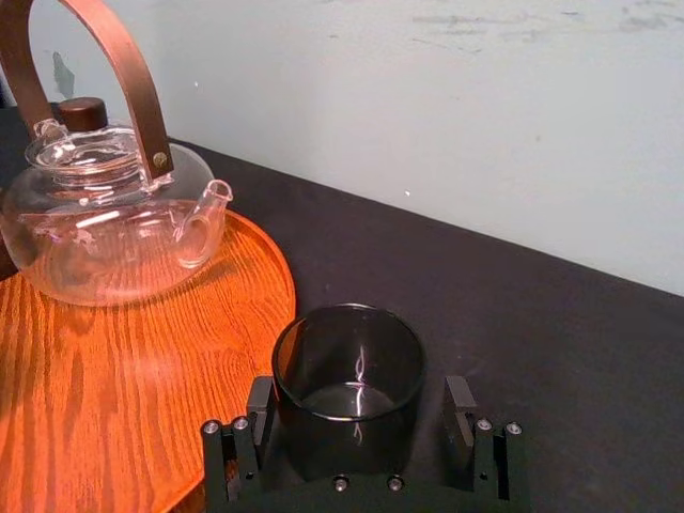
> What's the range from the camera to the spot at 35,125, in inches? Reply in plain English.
Relative to the camera, the spot at 35,125 sits at a depth of 11.8 in.
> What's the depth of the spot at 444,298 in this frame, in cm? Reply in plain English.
The camera is separated from the spot at 444,298 by 30.8 cm.
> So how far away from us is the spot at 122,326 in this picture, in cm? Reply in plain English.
The camera sees the spot at 122,326 at a depth of 27.9 cm.
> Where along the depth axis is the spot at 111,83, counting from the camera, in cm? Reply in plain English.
The range from the camera to the spot at 111,83 is 63.2 cm.
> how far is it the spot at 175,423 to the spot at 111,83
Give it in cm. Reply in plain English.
The vector from the spot at 175,423 to the spot at 111,83 has a length of 60.5 cm.
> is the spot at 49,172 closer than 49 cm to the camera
Yes
